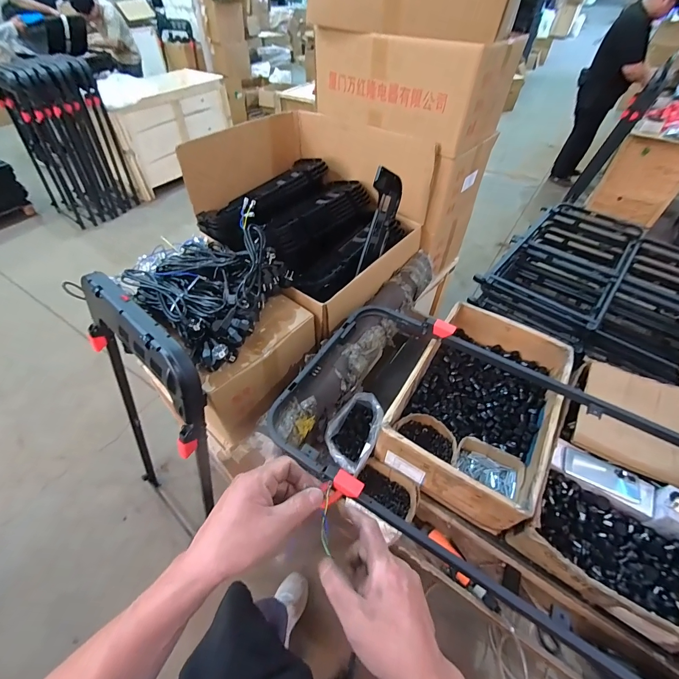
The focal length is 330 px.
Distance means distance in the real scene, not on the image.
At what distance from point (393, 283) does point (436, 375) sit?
12.80 inches

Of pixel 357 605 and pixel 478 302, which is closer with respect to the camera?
pixel 357 605

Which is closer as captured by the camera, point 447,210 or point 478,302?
point 447,210

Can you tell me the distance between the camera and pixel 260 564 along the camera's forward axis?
1242mm

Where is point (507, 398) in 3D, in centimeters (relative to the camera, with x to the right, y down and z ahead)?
(48.8, 17.2, 97.1)

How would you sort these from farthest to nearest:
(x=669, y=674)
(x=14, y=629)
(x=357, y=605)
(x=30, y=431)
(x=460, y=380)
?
1. (x=30, y=431)
2. (x=14, y=629)
3. (x=460, y=380)
4. (x=669, y=674)
5. (x=357, y=605)

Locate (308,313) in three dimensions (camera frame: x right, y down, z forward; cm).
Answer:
(-8.4, -7.0, 91.2)

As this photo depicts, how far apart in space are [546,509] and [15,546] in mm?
2006

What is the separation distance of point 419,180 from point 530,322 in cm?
101.5

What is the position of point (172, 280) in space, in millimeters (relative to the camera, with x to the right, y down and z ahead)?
(-457, -161, 913)

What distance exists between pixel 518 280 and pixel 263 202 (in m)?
1.700

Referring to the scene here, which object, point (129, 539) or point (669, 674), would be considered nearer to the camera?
point (669, 674)

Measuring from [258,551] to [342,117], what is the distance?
1256 mm

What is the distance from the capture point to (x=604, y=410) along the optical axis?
2.521 feet

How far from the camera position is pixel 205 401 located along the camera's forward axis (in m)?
0.752

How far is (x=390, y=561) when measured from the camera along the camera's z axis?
0.345m

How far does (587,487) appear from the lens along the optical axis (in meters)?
0.807

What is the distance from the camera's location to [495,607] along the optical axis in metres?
0.686

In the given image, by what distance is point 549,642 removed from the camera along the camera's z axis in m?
0.692

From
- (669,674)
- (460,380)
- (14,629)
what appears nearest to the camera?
(669,674)

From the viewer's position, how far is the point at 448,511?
822 millimetres

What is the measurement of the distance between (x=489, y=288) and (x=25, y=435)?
7.928 feet

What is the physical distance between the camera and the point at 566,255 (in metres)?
2.299
